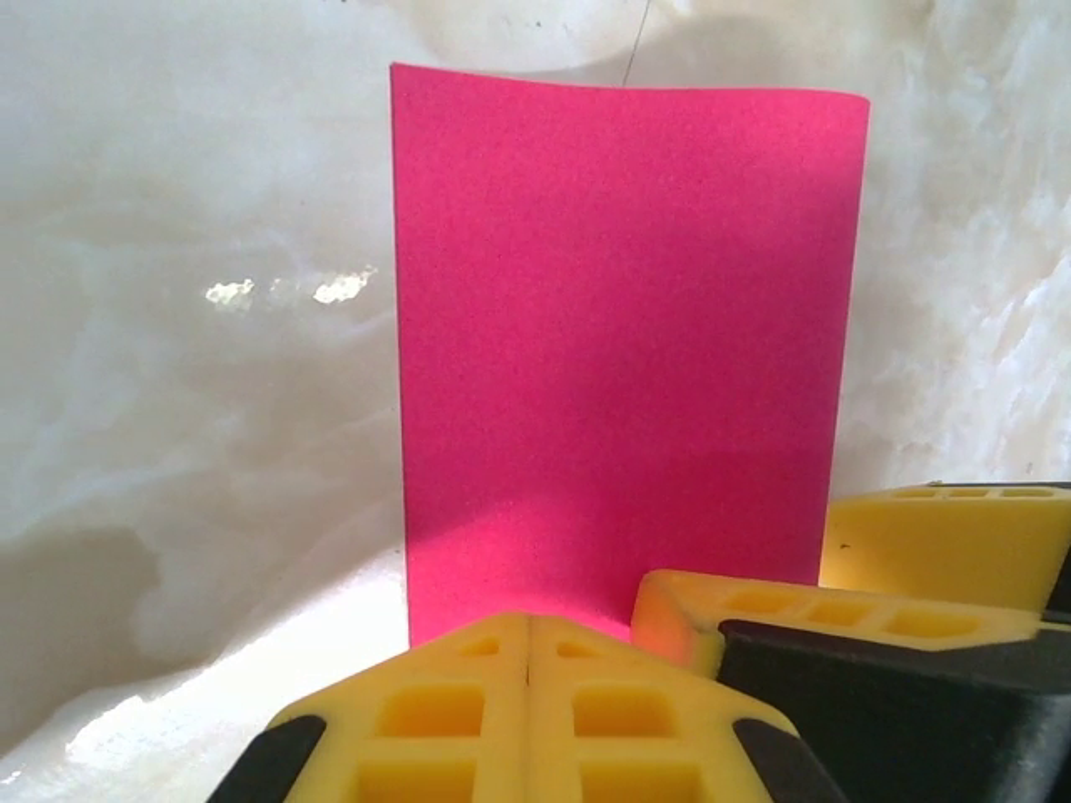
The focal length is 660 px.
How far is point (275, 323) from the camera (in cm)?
9.2
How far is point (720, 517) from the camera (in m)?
0.14
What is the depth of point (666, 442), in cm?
13.3
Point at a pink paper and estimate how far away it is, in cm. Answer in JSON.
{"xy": [626, 258], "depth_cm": 12.1}
